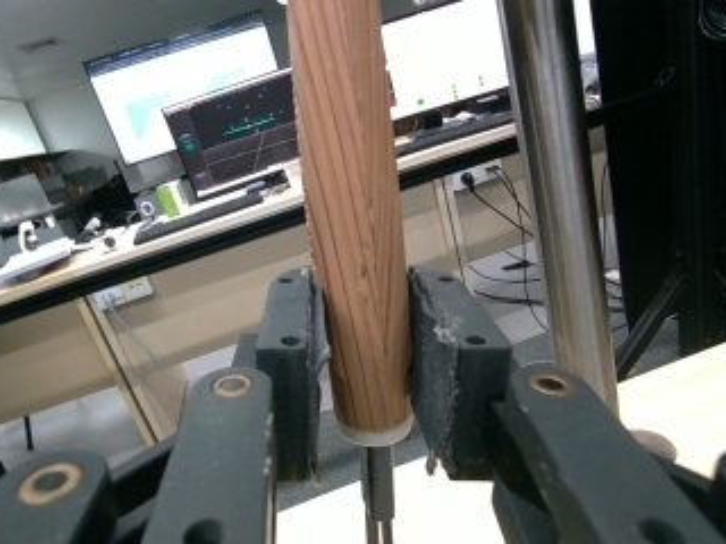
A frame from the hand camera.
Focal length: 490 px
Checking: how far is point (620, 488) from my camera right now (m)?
About 0.054m.
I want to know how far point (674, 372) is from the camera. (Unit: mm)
About 546mm.
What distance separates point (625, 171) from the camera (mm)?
About 1398mm.
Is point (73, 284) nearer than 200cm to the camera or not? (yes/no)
Yes.
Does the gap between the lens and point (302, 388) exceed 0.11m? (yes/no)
No.
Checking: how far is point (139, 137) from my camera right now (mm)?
About 3480mm.
